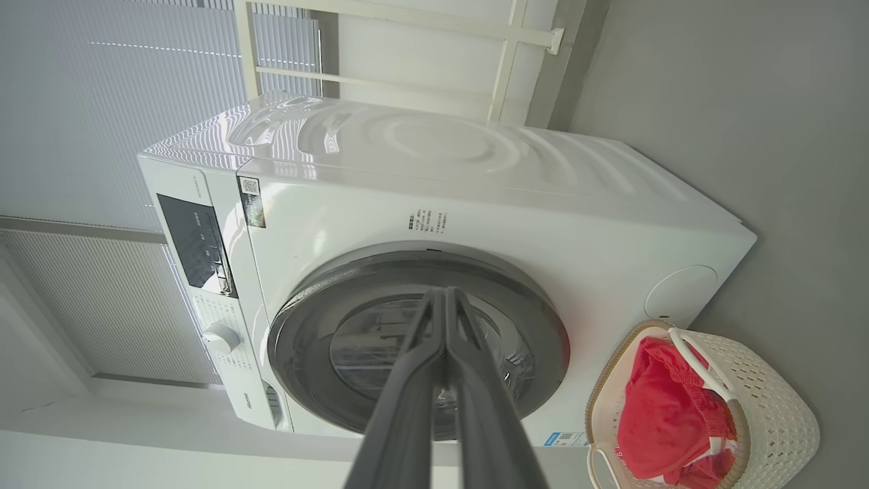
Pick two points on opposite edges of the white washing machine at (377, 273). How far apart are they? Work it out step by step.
Actual size ≈ 77.7 cm
Edges: (170, 248), (698, 313)
Apparent size = √((698 − 170)² + (313 − 248)²) = 532 px
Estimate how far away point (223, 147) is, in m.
0.431
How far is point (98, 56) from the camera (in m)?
1.133
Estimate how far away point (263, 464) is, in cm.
172.3
